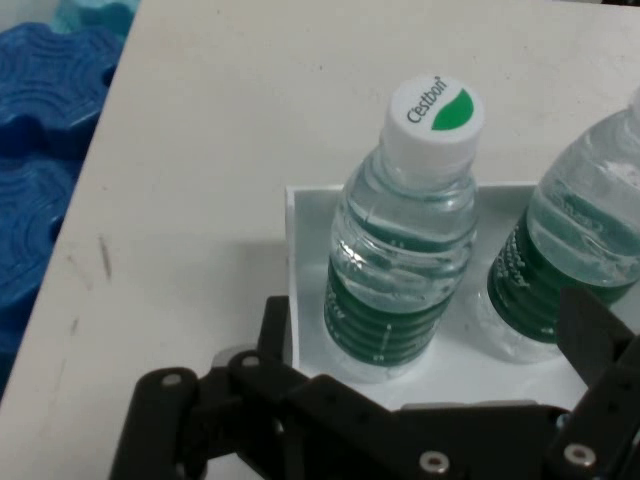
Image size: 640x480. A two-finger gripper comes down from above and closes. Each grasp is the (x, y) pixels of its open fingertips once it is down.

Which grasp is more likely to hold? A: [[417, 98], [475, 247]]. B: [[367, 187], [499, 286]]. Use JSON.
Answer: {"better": "A", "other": "finger_hits_object"}

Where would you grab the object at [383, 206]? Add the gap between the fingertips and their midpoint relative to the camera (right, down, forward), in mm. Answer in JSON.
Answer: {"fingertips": [[342, 144], [484, 218]], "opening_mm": 58, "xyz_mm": [32, -21, 215]}

